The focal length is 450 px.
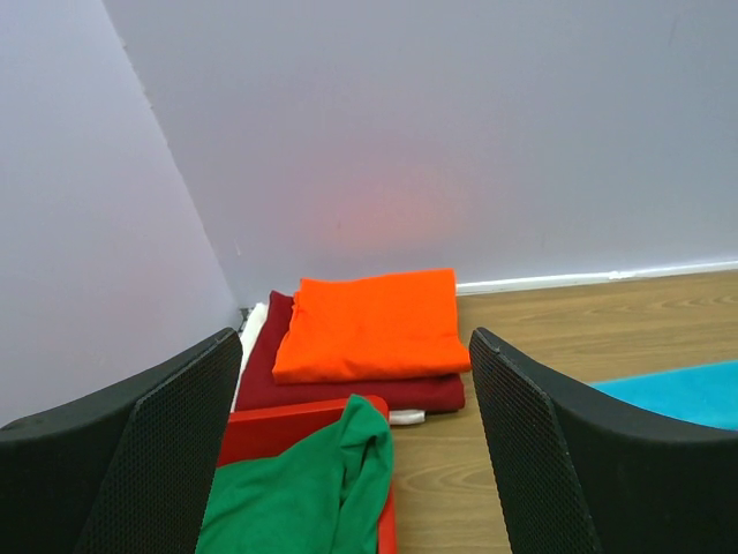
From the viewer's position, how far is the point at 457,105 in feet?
1.89

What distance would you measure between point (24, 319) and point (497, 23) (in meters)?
0.58

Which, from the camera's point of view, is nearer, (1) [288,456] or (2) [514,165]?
(1) [288,456]

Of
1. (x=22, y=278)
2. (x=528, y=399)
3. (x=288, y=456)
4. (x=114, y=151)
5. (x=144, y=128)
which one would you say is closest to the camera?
(x=528, y=399)

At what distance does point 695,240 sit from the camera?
65.8 cm

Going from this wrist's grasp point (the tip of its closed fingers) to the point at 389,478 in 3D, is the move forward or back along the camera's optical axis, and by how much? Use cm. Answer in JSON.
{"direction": "forward", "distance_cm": 21.7}

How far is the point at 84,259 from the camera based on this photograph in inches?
18.41

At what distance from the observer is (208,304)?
2.320ft

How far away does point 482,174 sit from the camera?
62.7 centimetres

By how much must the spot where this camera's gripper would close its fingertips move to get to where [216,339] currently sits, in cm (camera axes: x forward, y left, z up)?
(-1.8, 3.9, 0.2)

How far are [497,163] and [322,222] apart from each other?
0.27m

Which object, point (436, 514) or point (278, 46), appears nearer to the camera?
point (436, 514)

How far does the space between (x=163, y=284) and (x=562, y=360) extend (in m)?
0.53

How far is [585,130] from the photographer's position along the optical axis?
581 mm

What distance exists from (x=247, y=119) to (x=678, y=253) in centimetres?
65.7

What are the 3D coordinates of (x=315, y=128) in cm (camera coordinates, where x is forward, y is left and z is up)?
(60.8, 7.6, 20.7)

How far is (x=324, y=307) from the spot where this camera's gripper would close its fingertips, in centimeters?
48.2

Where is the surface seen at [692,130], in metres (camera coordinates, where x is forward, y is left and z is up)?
(0.570, -0.409, 0.193)

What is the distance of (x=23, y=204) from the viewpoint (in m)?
0.40

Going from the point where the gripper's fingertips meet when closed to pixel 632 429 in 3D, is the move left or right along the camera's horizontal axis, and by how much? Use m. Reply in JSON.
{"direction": "right", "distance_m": 0.046}

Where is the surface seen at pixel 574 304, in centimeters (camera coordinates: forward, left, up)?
(64.3, -29.0, -3.1)

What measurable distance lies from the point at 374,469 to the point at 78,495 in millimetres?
337

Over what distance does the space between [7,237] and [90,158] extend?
0.14 m

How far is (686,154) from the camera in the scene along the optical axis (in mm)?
588

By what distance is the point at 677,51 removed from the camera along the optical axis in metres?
0.52

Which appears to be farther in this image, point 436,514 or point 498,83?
point 498,83

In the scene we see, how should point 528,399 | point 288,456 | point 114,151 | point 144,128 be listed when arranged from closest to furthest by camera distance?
point 528,399 < point 288,456 < point 114,151 < point 144,128
